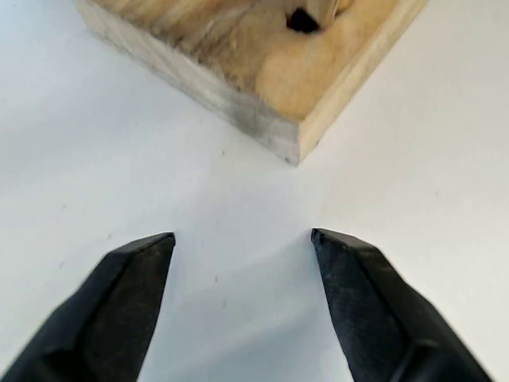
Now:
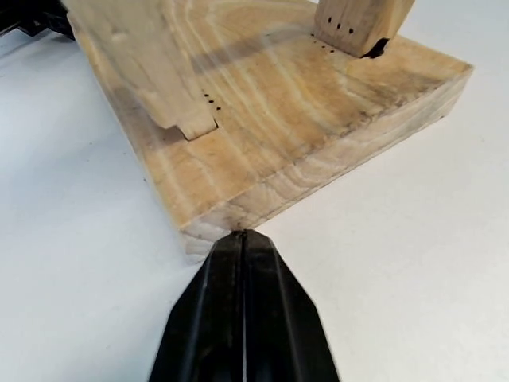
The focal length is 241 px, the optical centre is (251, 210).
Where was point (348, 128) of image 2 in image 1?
moved
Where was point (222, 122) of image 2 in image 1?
out of view
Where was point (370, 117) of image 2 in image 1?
moved
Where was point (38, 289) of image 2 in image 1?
[93, 102]
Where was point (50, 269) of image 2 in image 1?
[101, 89]
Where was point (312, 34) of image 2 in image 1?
out of view
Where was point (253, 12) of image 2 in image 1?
out of view
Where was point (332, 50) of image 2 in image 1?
out of view
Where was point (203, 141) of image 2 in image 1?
out of view
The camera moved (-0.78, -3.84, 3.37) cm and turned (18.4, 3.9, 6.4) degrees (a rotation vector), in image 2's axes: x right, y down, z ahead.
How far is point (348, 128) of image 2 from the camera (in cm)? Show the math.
Same point in image 1: it moved, so can't triangulate
Estimated depth ≈ 9.8 cm
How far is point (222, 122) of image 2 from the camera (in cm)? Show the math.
Same point in image 1: out of view, so can't triangulate
Estimated depth ≈ 10.9 cm
